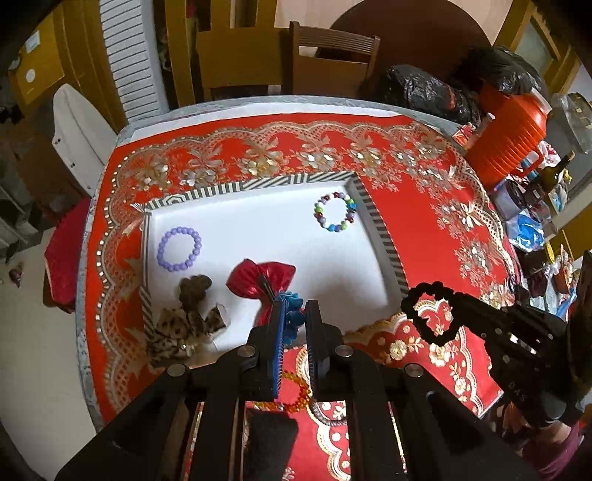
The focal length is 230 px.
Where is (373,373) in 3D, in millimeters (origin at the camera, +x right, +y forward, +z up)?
(26, 65, -42)

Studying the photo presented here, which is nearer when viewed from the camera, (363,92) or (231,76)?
(231,76)

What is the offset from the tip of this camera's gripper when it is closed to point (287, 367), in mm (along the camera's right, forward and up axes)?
(-11, 116, -108)

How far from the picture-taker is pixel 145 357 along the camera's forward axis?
0.720 ft

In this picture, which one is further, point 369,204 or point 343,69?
point 343,69

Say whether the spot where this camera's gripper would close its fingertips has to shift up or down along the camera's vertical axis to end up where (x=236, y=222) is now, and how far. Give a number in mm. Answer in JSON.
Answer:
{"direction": "up", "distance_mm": 72}

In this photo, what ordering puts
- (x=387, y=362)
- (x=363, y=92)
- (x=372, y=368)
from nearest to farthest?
(x=372, y=368)
(x=387, y=362)
(x=363, y=92)

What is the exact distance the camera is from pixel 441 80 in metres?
0.651

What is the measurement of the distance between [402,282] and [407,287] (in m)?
0.010

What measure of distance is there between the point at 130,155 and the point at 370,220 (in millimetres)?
485

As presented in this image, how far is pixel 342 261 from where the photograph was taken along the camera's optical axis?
313 millimetres

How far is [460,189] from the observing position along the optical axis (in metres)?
0.437

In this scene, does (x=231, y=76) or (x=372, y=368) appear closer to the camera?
(x=372, y=368)

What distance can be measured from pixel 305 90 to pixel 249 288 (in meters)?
0.852

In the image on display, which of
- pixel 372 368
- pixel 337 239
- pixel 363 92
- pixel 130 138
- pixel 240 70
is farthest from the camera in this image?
pixel 363 92

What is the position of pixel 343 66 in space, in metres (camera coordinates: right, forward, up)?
(0.190, 0.694, 0.743)

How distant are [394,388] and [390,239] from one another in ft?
0.867

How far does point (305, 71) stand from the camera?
26.82 inches

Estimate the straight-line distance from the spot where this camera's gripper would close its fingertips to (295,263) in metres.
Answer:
0.172

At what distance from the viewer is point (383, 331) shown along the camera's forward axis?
0.917 ft

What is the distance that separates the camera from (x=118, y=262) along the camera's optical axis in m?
0.265

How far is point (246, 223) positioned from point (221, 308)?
14.4cm

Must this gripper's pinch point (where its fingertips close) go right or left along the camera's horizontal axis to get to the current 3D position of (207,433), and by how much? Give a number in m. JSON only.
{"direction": "left", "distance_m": 0.022}

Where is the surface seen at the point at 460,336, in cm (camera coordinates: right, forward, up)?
(27.5, 28.7, -14.8)

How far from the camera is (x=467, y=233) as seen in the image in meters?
0.384

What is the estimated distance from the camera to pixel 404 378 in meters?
0.061

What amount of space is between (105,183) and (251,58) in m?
0.727
